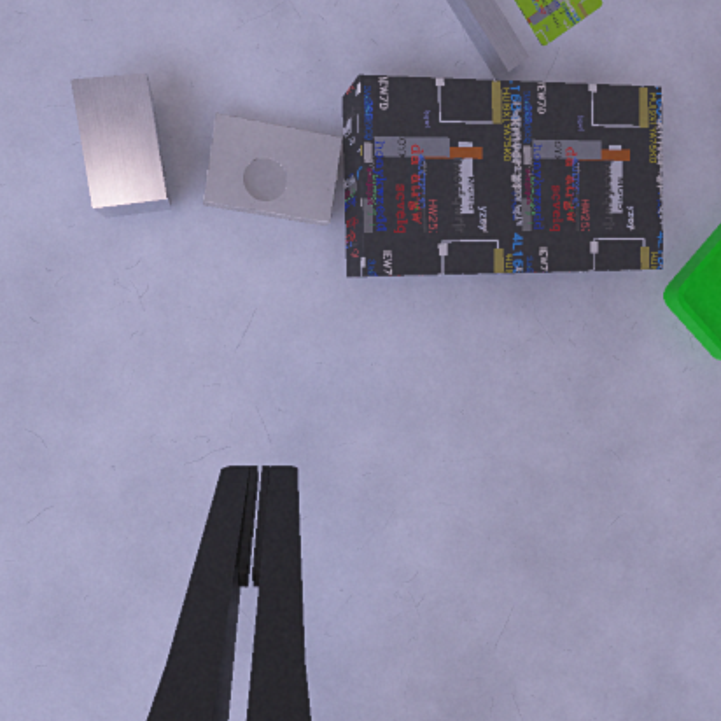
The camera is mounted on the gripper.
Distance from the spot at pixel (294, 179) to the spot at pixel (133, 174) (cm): 9
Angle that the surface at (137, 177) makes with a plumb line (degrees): 90
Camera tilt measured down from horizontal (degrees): 74
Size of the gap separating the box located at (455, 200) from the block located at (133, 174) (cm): 10
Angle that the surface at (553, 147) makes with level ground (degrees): 0
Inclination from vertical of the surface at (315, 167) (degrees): 90
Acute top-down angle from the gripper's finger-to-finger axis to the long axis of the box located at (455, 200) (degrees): 2
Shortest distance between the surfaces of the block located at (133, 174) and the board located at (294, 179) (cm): 2
